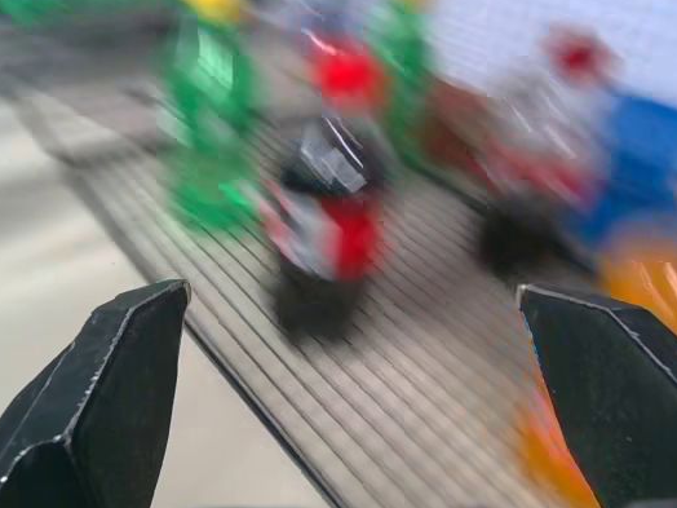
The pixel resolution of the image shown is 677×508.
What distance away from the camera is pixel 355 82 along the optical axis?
0.232 meters

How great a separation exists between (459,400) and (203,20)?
25.7cm

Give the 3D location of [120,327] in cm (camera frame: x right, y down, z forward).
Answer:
(-3.1, 1.1, 7.3)

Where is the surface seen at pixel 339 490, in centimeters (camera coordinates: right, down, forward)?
(0.0, 10.5, 22.8)

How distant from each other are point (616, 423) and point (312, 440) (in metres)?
0.191

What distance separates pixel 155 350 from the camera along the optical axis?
0.082 metres

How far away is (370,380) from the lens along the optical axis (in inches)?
11.10

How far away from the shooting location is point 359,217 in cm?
25.6

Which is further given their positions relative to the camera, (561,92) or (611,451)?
(561,92)

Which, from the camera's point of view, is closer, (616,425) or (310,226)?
(616,425)

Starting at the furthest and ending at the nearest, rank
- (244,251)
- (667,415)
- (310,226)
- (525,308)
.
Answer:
(244,251), (310,226), (525,308), (667,415)

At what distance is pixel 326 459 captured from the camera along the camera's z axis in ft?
0.786

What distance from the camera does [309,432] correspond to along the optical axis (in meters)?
0.250

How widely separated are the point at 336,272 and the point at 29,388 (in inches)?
8.33

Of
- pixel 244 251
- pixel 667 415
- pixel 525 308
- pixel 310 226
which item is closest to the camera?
pixel 667 415

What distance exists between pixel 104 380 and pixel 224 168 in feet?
0.934

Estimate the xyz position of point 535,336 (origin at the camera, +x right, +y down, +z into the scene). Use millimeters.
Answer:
(38, 16, 100)

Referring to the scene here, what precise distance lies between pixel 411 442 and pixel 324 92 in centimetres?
17.3

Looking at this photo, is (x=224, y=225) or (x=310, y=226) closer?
(x=310, y=226)

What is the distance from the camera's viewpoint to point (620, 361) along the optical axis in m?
0.075

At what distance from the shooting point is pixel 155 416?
80mm

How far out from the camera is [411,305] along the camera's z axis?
0.336 m

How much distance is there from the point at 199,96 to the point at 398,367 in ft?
0.647
